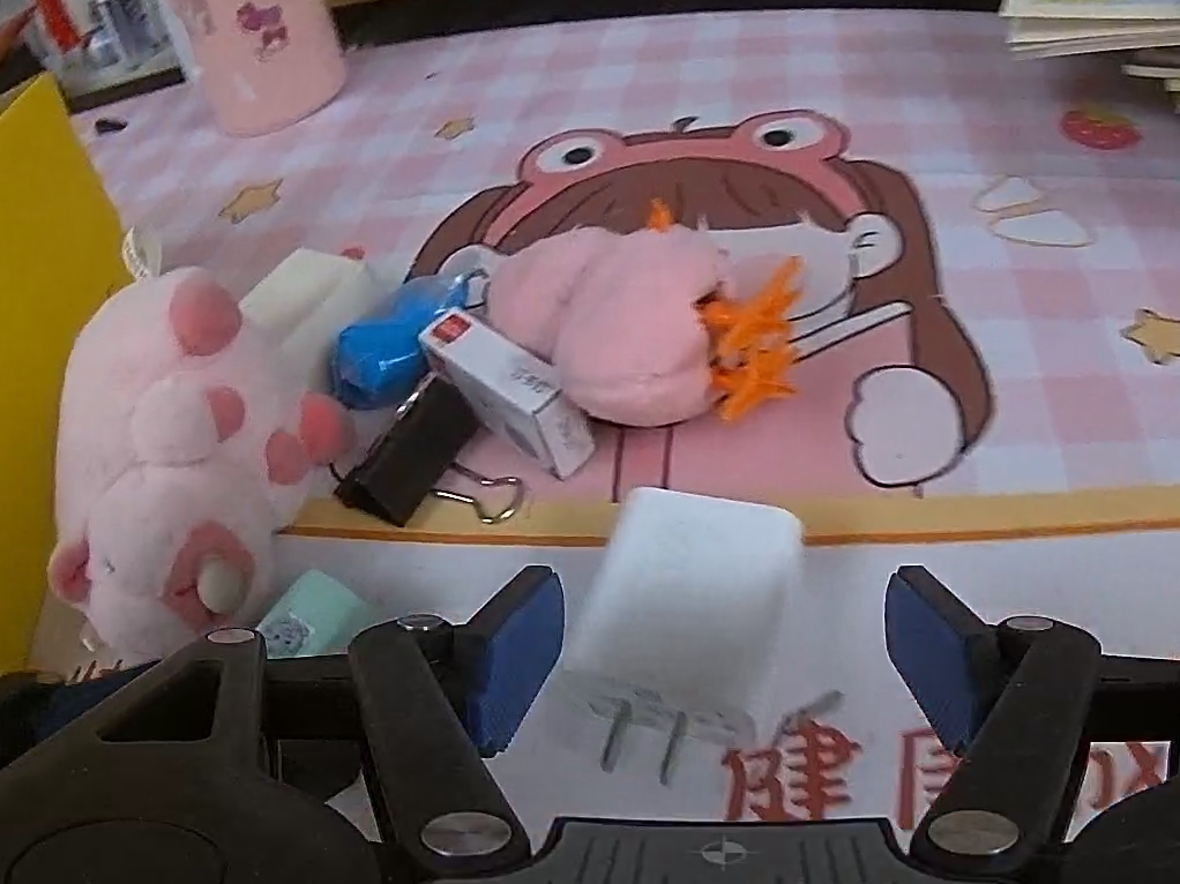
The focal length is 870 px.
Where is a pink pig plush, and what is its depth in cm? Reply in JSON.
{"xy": [193, 441], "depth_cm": 18.5}
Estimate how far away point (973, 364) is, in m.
0.255
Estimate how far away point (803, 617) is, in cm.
20.1
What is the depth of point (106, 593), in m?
0.167
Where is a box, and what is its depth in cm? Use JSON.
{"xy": [514, 389], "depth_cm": 22.3}
